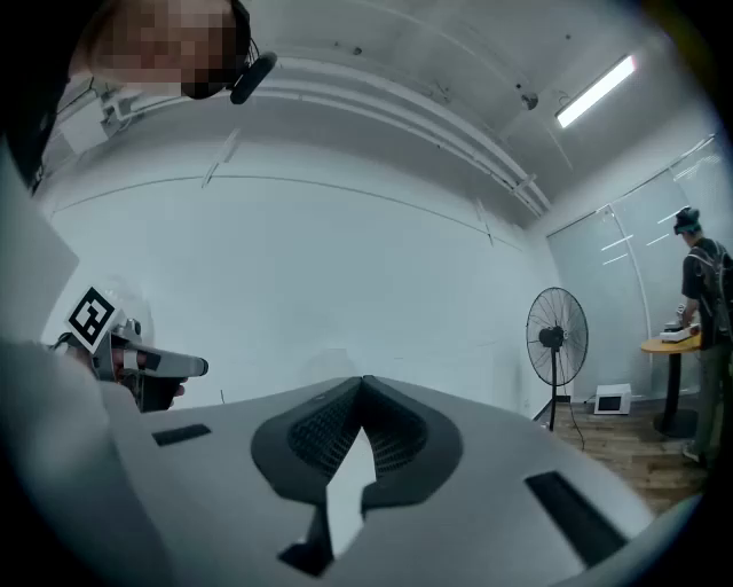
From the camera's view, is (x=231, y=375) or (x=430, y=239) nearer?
(x=231, y=375)

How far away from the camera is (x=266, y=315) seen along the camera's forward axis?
0.76 meters

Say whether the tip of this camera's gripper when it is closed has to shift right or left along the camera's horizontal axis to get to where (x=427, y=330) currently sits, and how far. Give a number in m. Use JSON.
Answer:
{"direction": "right", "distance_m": 0.383}

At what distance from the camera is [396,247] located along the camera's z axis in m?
1.15

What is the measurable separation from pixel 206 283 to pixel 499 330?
2.11 m

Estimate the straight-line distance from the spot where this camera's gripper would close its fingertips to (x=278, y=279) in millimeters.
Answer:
856

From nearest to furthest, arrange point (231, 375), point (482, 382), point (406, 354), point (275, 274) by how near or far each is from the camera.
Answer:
1. point (231, 375)
2. point (275, 274)
3. point (406, 354)
4. point (482, 382)

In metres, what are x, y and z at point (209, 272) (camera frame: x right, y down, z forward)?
(-0.816, -0.097, 0.704)

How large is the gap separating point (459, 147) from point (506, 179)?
2.713ft

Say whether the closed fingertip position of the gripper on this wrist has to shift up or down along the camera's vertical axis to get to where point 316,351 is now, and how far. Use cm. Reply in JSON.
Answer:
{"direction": "down", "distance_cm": 23.7}

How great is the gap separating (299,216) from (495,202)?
2848 mm

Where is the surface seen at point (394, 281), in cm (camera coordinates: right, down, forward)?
(16.6, -6.0, 105.8)

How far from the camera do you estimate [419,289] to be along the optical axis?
1.11 metres

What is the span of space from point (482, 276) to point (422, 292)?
0.77 m

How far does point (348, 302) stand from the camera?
3.022 feet

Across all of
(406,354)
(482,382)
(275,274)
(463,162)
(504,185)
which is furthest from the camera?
(463,162)

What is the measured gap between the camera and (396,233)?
1.19 meters

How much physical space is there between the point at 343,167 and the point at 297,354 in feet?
4.57

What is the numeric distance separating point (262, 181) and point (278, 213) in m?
0.33

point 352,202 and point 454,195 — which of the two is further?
point 454,195

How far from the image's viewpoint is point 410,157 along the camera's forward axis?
5.444 feet

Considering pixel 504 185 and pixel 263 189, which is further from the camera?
pixel 504 185

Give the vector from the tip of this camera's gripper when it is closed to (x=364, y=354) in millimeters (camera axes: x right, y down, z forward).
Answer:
(-8, 275, 756)

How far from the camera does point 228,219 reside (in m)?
0.81

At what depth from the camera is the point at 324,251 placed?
0.96 m

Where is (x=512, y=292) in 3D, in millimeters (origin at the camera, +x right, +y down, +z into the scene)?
(1567, 18, 1553)

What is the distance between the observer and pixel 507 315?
4.605 ft
